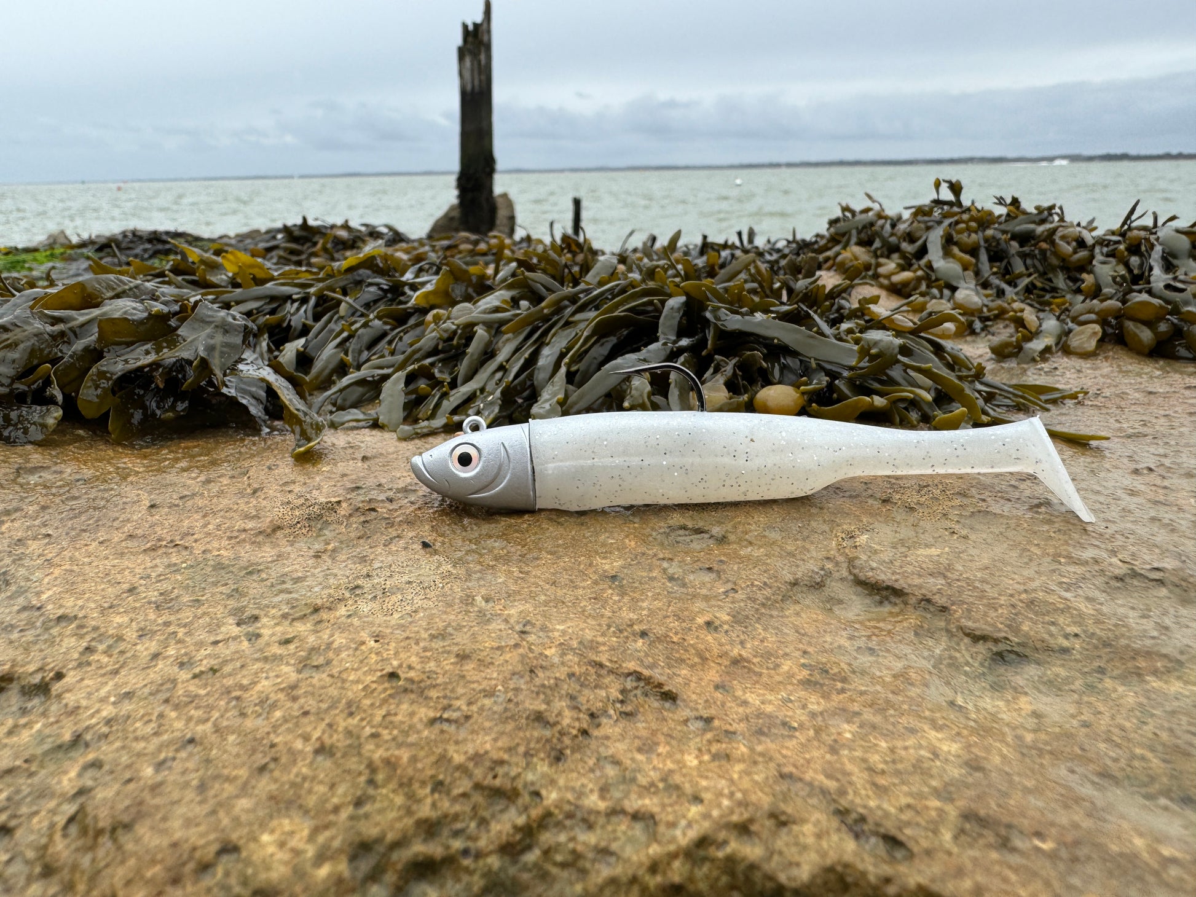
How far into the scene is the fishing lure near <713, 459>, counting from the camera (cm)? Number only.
18.0
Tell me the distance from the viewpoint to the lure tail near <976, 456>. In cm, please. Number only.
18.0
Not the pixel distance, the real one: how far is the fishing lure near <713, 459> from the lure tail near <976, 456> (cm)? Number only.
5.0
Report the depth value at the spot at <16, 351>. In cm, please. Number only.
22.5
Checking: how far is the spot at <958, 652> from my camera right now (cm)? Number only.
13.6
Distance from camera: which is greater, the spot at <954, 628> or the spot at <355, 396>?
spot at <355, 396>
